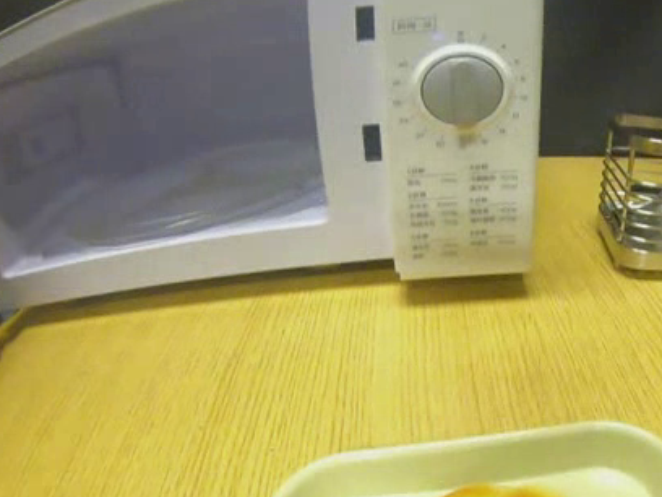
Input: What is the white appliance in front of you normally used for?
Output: Heating food
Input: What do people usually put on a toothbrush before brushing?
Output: Toothpaste
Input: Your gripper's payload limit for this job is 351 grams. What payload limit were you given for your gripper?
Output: 351 grams
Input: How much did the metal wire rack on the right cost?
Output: Can't tell from the photo
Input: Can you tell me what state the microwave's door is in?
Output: The microwave's door is open.
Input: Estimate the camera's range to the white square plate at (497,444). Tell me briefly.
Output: The white square plate at (497,444) lies at roughly 16.3 centimeters from the camera.
